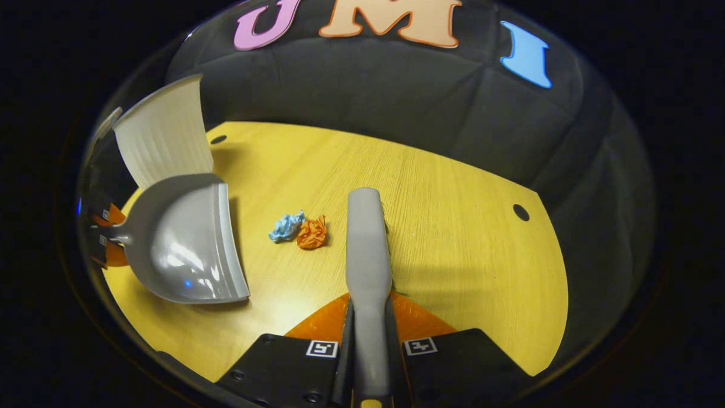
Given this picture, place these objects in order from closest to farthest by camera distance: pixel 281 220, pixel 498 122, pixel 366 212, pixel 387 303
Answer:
1. pixel 387 303
2. pixel 366 212
3. pixel 281 220
4. pixel 498 122

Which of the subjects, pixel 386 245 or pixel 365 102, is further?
pixel 365 102

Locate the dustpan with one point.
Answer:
(178,237)

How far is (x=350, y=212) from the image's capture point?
159 mm

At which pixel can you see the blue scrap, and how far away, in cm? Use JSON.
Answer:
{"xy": [286, 226], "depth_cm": 24.9}

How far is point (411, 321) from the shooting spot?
0.292ft

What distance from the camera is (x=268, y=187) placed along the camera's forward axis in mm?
326

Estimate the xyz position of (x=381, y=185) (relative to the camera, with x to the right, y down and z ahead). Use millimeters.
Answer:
(37, -41, 360)

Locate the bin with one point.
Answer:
(164, 138)

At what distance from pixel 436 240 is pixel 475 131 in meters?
0.378

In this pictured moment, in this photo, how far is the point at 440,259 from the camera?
0.256 m

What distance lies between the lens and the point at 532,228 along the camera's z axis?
32.3 cm

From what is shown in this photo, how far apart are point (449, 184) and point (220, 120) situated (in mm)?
865

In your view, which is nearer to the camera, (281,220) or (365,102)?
(281,220)

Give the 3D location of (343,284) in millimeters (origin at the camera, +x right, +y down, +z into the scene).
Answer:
(-25, 113, 219)

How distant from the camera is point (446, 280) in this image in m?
0.232

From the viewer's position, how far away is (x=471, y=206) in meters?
0.348

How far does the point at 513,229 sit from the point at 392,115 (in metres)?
0.432

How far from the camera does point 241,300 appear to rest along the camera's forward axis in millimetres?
180

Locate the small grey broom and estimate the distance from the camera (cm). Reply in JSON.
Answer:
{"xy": [367, 243], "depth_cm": 13.4}

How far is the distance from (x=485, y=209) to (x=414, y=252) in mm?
214
